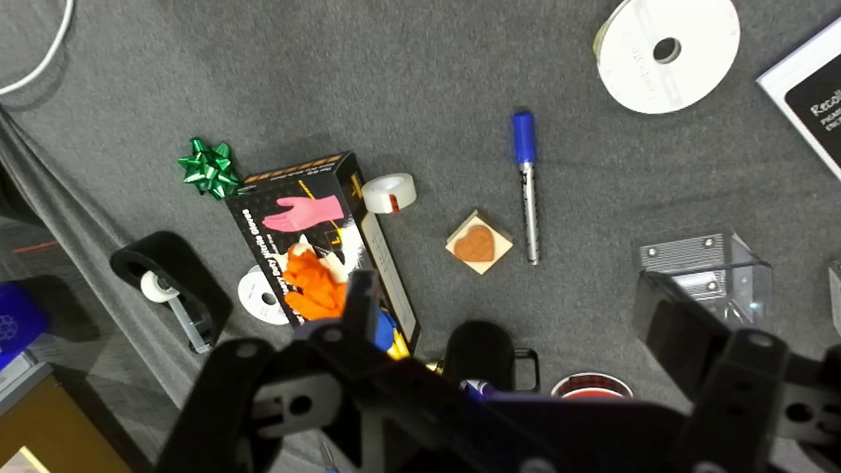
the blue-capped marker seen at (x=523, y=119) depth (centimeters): 44
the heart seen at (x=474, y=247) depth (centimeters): 52
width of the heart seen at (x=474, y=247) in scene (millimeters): 41
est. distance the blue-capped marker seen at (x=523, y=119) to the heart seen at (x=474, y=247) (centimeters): 15
